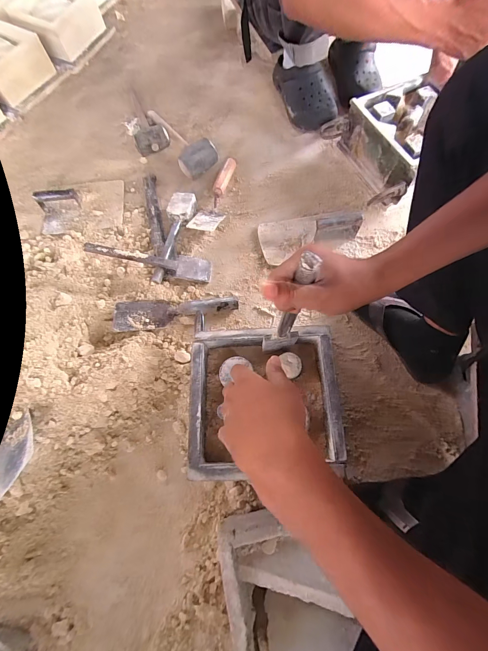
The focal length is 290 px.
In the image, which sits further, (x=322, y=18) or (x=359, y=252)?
(x=359, y=252)

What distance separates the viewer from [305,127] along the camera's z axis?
800 millimetres

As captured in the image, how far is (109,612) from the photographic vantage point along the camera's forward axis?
0.49m

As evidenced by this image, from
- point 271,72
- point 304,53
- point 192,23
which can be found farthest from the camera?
point 192,23

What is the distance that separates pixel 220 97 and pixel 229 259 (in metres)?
0.56

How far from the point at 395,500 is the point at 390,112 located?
81.9 cm

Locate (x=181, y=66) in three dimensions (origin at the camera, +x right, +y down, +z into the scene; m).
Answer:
(-0.197, -0.819, 0.921)

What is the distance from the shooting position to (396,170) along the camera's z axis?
659mm

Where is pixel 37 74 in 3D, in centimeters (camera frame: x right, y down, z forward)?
(-60.8, -74.0, 85.9)

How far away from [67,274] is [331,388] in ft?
2.06

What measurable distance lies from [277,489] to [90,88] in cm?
118.8

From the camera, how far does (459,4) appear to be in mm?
454

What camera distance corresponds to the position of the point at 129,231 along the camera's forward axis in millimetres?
737

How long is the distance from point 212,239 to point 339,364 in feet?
1.39

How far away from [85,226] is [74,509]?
2.067 ft

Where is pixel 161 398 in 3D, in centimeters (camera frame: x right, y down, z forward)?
(-17.0, 15.1, 60.4)

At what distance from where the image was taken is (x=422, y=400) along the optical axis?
0.59 meters

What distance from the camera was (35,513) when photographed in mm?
534

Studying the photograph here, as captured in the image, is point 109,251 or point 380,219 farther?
point 380,219

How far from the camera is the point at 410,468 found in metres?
0.55

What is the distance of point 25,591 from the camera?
48.9 cm

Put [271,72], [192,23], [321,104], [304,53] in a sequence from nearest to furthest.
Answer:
[304,53] → [321,104] → [271,72] → [192,23]
